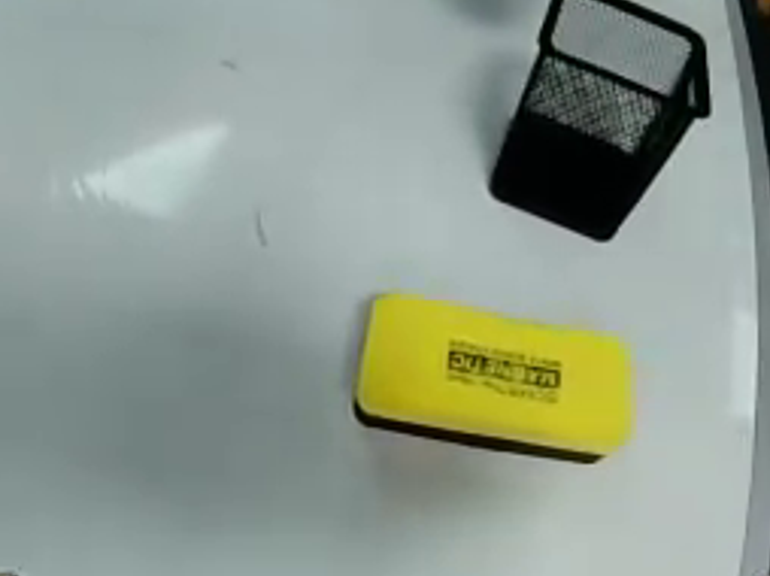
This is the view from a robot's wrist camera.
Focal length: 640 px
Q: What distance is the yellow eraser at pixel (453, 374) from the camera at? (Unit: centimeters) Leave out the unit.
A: 24.1
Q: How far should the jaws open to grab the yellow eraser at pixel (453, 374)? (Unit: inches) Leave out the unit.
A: 2.0
